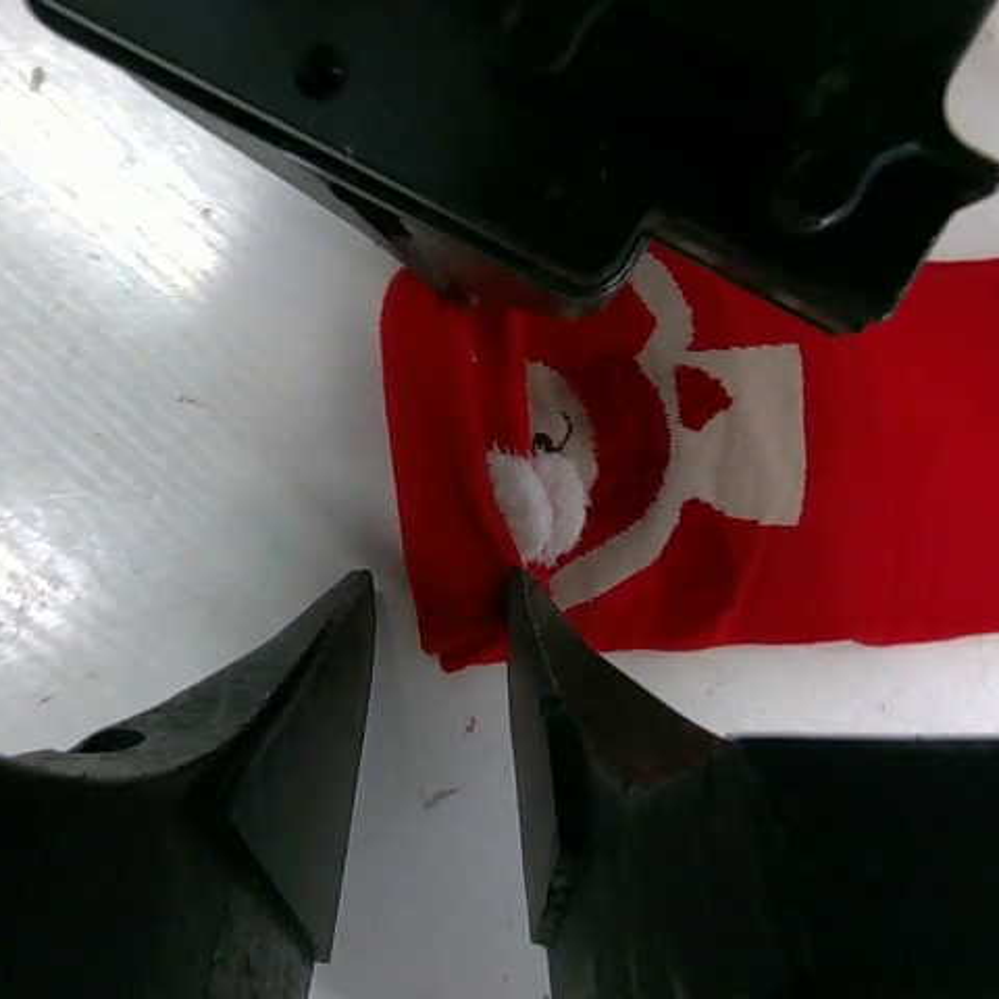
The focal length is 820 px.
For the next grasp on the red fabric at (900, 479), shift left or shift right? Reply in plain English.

right

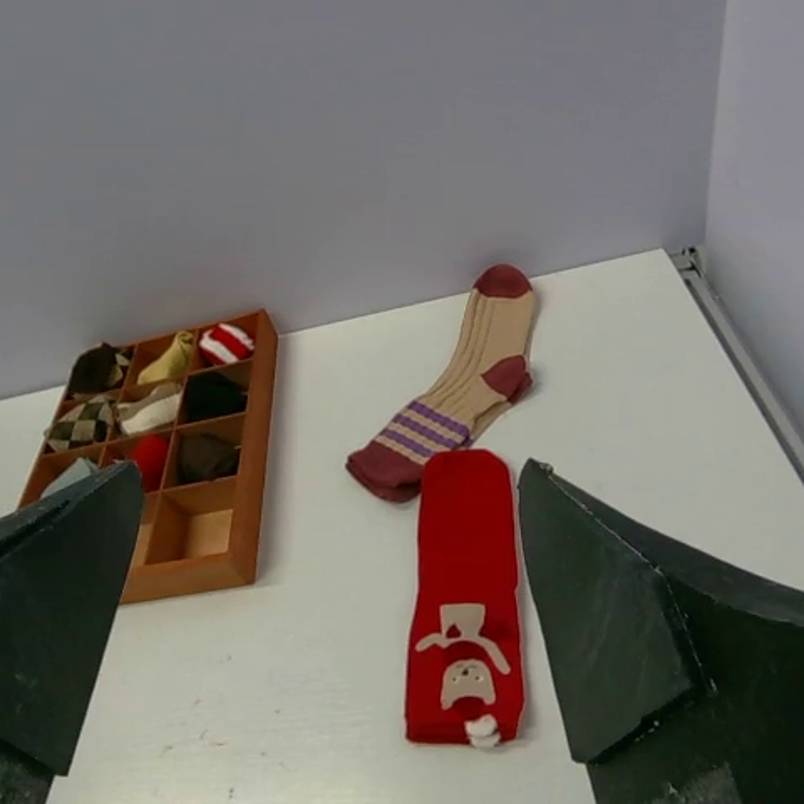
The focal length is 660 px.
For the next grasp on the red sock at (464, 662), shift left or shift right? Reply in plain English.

right

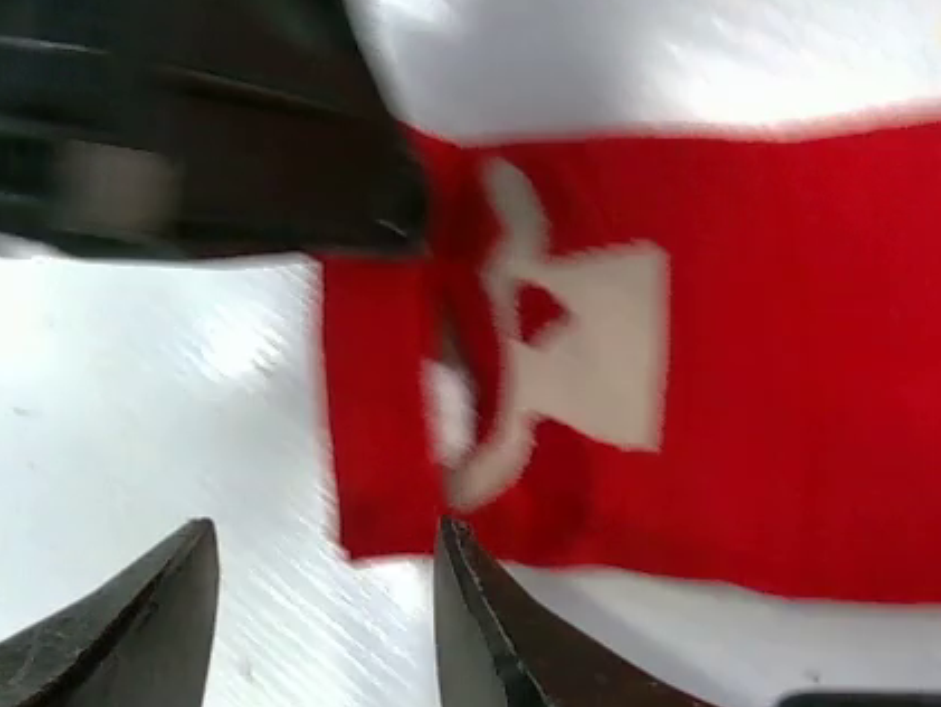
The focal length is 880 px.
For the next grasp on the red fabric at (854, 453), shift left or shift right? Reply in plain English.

right

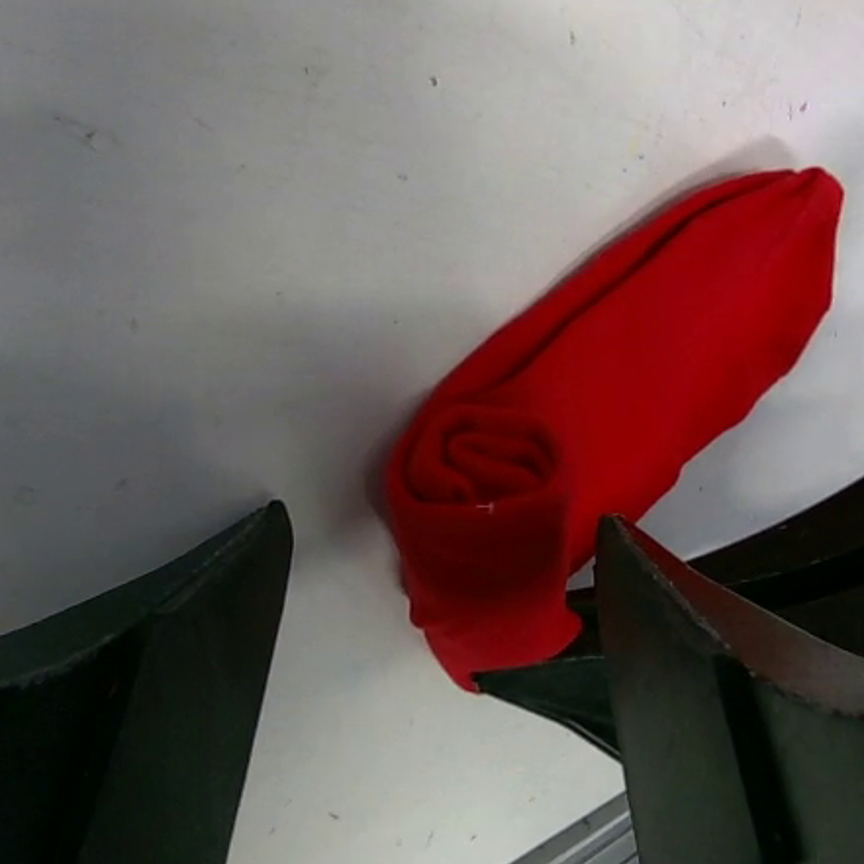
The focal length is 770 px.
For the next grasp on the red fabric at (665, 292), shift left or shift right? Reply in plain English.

right

